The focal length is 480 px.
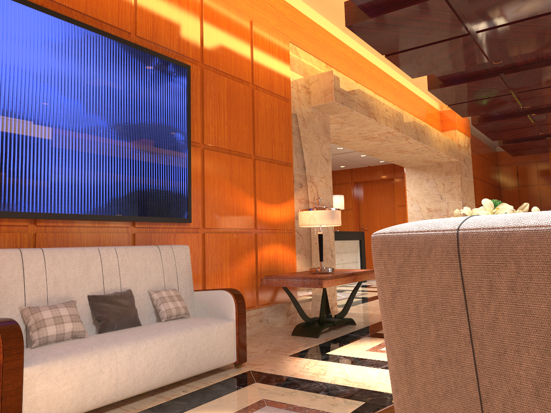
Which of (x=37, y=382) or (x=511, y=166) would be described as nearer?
(x=37, y=382)

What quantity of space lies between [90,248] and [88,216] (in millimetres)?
299

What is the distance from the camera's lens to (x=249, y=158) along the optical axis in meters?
5.11

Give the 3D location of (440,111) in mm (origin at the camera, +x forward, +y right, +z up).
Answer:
(11506, 3980, 1832)

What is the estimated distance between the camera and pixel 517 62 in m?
6.74

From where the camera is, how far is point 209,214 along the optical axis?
4511 millimetres

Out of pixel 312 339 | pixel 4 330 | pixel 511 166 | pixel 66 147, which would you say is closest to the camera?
pixel 4 330

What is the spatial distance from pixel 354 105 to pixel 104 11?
3.82 metres

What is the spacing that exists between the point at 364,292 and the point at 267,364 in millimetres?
5242

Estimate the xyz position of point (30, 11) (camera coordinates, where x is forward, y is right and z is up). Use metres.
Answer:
(3.19, -1.64, 1.18)

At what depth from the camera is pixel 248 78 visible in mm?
5217

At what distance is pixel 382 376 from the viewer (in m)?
3.29

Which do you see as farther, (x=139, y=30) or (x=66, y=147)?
(x=139, y=30)

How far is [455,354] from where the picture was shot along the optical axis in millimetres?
782

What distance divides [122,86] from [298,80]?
9.60 ft

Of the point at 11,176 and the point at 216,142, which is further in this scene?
the point at 216,142

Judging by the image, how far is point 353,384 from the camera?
3106 mm

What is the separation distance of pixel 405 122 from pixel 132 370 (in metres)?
6.76

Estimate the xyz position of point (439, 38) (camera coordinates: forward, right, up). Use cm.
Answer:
(564, 195, 176)

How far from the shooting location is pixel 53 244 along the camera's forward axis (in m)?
3.23

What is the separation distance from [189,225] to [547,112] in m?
7.93

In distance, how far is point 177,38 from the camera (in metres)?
4.38

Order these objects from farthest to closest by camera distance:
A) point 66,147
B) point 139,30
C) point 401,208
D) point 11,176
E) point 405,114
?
point 401,208
point 405,114
point 139,30
point 66,147
point 11,176
